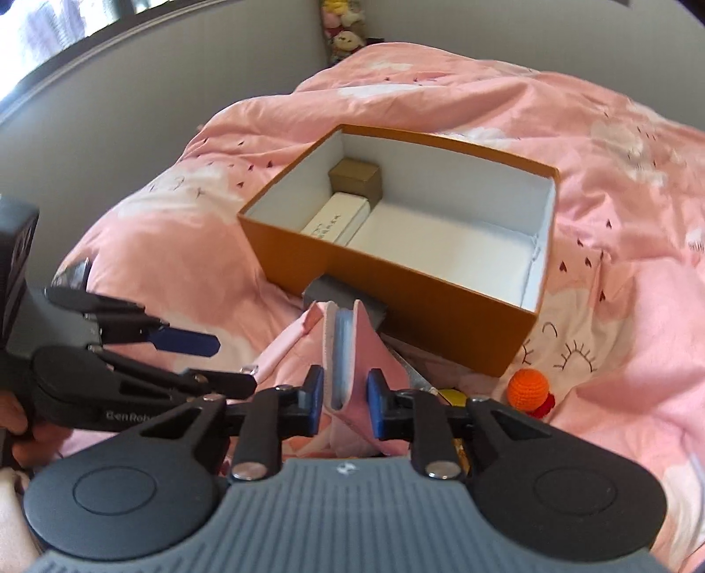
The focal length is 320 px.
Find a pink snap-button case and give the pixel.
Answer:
(347, 352)

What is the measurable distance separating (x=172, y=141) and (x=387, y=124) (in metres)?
1.175

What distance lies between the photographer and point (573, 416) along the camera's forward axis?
0.814ft

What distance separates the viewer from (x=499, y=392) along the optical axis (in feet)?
0.991

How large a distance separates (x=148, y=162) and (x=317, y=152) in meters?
1.200

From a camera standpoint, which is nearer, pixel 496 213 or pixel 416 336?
pixel 416 336

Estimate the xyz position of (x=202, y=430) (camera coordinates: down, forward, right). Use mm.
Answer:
(32, 69, -34)

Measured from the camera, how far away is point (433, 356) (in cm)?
32.6

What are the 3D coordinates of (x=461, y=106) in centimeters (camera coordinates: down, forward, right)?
(-34.5, 49.9, 20.8)

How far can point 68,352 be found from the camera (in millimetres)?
121

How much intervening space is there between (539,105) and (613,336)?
1.400ft

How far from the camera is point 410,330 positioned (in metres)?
0.317

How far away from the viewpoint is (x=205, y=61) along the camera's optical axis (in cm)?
114.8

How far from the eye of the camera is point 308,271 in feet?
1.093

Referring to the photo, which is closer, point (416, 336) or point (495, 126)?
point (416, 336)

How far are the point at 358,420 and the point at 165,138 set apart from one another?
1.539 meters

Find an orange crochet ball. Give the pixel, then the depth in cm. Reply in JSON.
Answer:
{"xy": [527, 388], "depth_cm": 26.6}

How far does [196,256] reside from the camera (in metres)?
0.353

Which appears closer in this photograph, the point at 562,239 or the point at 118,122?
the point at 562,239
